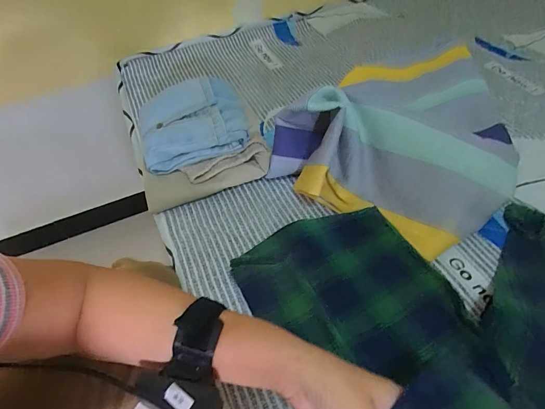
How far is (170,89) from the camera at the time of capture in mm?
569

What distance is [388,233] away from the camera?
1.390ft

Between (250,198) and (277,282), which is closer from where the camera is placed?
(277,282)

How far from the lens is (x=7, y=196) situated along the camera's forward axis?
2.566ft

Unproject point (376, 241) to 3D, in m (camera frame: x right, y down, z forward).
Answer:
(0.129, 0.046, 0.419)

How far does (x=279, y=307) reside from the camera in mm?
377

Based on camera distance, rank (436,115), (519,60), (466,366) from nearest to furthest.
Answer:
(466,366), (436,115), (519,60)

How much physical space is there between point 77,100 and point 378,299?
2.182 feet

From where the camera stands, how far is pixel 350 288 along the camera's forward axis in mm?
388

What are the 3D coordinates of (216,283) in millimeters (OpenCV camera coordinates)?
(-67, 94, 404)

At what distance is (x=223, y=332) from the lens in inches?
11.20

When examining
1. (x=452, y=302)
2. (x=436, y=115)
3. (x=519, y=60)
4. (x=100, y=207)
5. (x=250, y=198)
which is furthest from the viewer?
(x=100, y=207)

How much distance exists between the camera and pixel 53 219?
0.865m

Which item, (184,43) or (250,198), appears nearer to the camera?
(250,198)

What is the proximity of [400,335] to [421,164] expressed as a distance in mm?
214

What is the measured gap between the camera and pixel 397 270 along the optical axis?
1.300ft

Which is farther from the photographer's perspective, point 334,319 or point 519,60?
point 519,60

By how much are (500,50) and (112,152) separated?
2.899ft

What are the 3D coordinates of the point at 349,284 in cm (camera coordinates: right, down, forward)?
(8.9, 9.2, 39.0)

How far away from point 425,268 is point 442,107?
30.0 cm

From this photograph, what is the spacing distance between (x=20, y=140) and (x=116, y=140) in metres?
0.189

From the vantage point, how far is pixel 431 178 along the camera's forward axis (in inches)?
17.14

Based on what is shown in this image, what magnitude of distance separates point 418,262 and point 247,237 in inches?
8.34
